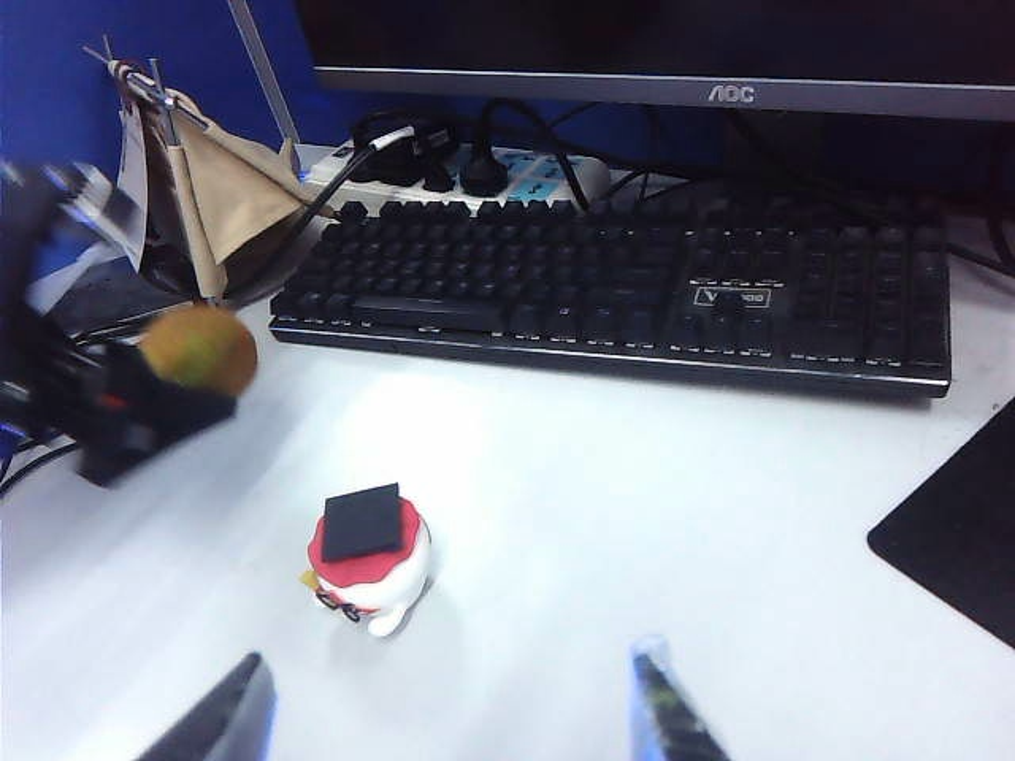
> Estimate the kiwi's real width, not how big it looks in the image. I need it in centimeters. Roughly is fine. Number only.
5
> What distance separates the kiwi from the camera? I need it in centimeters. Roughly is fine. Number only.
36
> For this image, determine the depth of the doll. I need it in centimeters. Roughly is fine. Number only.
32
